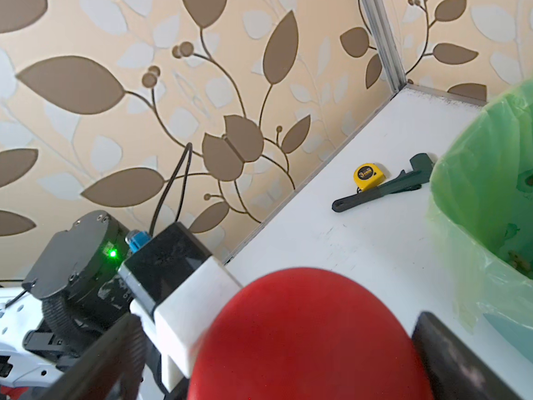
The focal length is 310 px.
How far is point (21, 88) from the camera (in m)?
0.532
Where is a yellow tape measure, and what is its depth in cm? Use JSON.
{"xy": [369, 176], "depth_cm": 68.2}
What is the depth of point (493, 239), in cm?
41.3
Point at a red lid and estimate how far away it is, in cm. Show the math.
Position in the image: (308, 363)
Edge pixels: (199, 353), (416, 353)
Span in the image = 416 - 199 = 217 px
Real span ≈ 5.9 cm
Distance from the camera = focal length * real span / span in the image = 310 * 5.9 / 217 = 8.4 cm
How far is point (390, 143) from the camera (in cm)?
73.9
